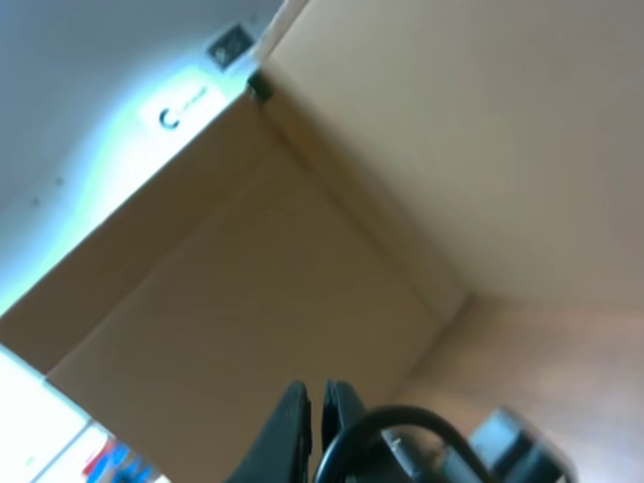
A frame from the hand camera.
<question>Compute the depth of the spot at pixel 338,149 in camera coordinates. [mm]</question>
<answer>Approximately 997 millimetres.</answer>
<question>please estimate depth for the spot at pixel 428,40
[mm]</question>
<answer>It's roughly 618 millimetres from the lens.</answer>
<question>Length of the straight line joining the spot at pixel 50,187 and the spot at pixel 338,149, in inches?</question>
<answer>My estimate is 61 inches.</answer>
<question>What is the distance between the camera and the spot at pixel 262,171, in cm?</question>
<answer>Somewhere near 96 centimetres.</answer>
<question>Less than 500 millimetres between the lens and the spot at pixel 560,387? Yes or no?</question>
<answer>no</answer>
